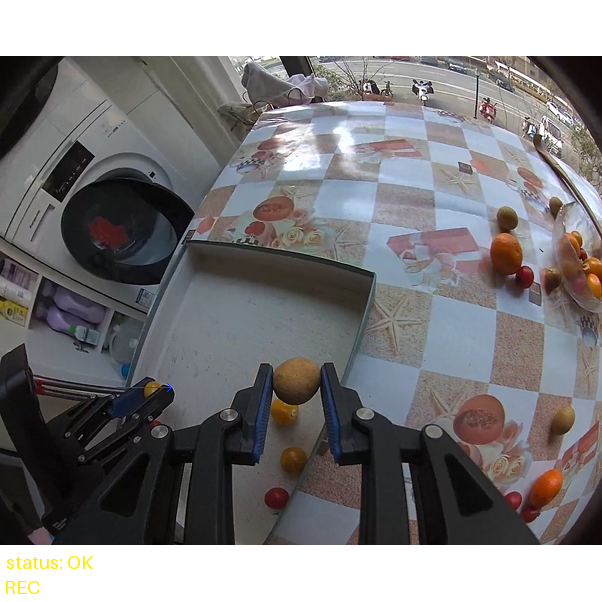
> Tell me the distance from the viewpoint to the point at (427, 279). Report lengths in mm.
175 millimetres or so.
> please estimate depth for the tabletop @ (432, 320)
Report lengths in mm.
Depth: 164 millimetres.
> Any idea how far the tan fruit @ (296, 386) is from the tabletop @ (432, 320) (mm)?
129 millimetres
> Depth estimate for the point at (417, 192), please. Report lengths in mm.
I'd estimate 204 millimetres.
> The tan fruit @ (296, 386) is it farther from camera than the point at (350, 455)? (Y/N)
Y
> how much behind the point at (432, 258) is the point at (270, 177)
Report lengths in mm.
Roughly 102 millimetres farther from the camera.
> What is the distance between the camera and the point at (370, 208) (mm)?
215 millimetres from the camera.
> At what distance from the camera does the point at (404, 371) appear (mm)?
About 160 millimetres.
